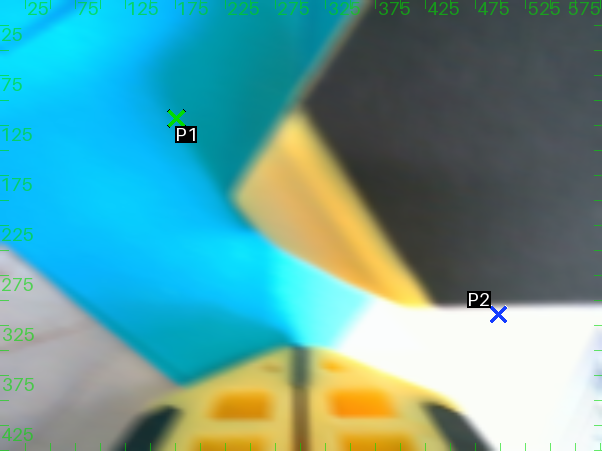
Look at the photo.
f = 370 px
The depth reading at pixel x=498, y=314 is 15 centimetres.
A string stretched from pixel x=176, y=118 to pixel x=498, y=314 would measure 15 centimetres.
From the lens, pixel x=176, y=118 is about 7 centimetres away.
